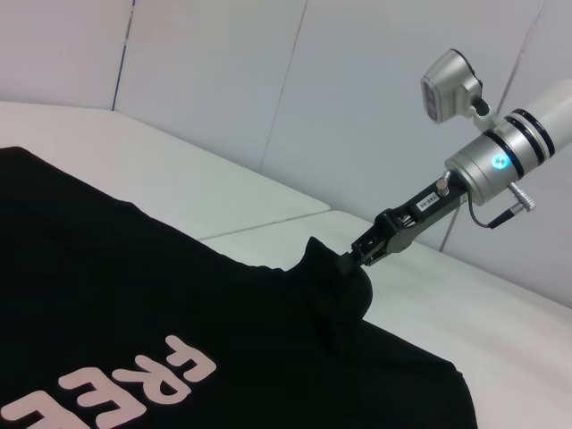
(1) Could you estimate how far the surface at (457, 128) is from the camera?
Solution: Around 81.7 centimetres
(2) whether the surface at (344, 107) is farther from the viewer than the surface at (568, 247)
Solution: Yes
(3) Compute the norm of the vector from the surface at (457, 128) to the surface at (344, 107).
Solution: Around 18.4 centimetres
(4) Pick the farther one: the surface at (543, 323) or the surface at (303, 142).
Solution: The surface at (303, 142)
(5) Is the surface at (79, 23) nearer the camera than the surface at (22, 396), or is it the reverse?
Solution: The surface at (22, 396)
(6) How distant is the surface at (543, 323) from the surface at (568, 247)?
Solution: Around 15.4 centimetres
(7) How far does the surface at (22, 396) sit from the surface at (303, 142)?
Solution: Around 70.7 centimetres
